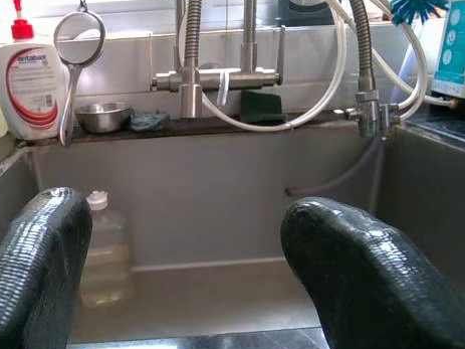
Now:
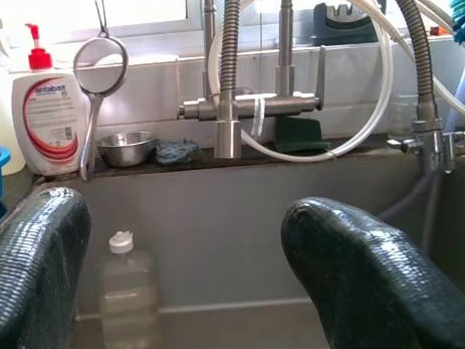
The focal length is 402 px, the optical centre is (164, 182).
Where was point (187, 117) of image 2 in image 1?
[159, 88]
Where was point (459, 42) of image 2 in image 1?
[396, 24]
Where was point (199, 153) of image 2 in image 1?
[170, 122]
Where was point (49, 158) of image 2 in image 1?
[30, 123]
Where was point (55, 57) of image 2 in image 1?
[37, 30]
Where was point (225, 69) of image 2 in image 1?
[189, 39]
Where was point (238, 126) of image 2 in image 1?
[200, 90]
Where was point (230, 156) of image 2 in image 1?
[192, 115]
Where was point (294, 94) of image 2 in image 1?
[257, 69]
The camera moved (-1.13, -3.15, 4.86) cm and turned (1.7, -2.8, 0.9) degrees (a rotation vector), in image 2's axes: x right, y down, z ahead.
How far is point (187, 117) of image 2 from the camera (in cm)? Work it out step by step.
Same point in image 1: (159, 88)
Lens distortion: small
Without the rotation = (159, 88) rotated by (-1.7, 2.8, -0.9) degrees = (177, 100)
Disparity in y = 100 − 117 = -17 px
Pixels from centre = 100 − 182 = -82 px
Depth = (focal length × move down − pixels from centre × move ahead) / disparity = (402 × (-3.15) − (-82) × 4.86) / (-17) = (-1266.3 − (-398.52)) / (-17) = -867.78 / (-17) = 51.0 cm
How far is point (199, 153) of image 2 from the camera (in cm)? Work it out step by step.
Same point in image 1: (170, 122)
Lens distortion: small
Without the rotation = (170, 122) rotated by (-1.7, 2.8, -0.9) degrees = (189, 134)
Disparity in y = 134 − 153 = -19 px
Pixels from centre = 134 − 182 = -48 px
Depth = (focal length × move down − pixels from centre × move ahead) / disparity = (402 × (-3.15) − (-48) × 4.86) / (-19) = (-1266.3 − (-233.28)) / (-19) = -1033.02 / (-19) = 54.4 cm
